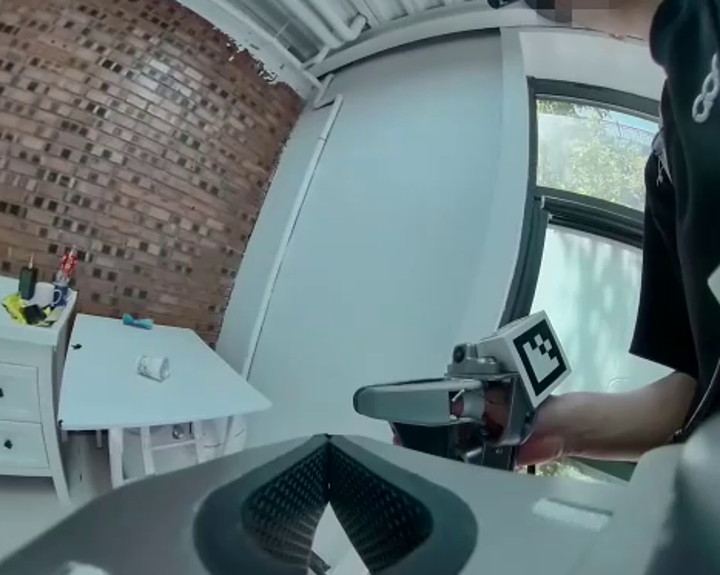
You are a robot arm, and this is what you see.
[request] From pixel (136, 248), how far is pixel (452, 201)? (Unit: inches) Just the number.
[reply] 55.5
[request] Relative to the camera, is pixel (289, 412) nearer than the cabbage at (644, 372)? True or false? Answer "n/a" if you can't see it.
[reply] n/a
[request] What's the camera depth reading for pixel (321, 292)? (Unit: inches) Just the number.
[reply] 38.3
